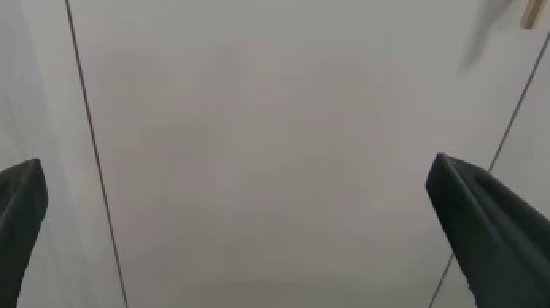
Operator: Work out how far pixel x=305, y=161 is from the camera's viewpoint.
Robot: 20.0 in
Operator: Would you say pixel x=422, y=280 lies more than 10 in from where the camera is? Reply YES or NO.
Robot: YES
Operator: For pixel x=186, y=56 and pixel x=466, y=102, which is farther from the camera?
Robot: pixel x=466, y=102
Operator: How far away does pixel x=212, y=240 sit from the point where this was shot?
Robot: 21.9 in
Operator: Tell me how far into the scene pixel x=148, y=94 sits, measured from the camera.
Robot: 16.9 in
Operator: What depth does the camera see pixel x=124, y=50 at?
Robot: 15.8 in
